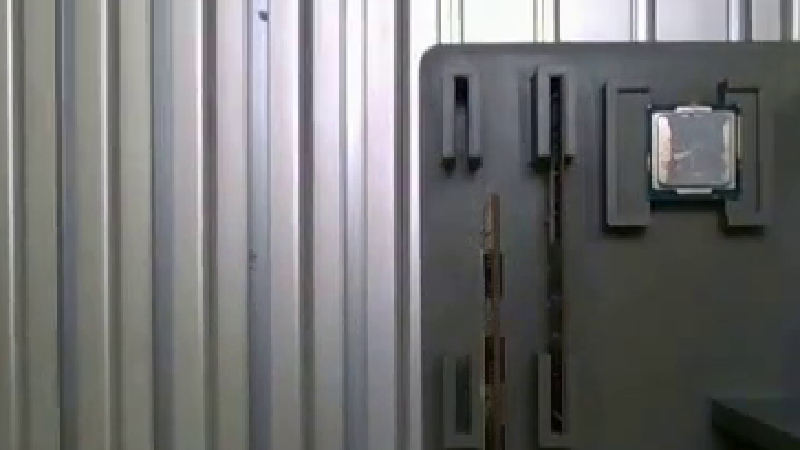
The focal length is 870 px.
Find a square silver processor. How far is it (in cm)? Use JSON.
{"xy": [690, 137], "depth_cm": 33.4}
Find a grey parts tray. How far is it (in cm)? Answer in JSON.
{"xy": [690, 301], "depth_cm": 34.7}
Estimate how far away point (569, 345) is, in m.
0.35
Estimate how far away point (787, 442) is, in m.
0.27
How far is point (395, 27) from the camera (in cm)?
35.4
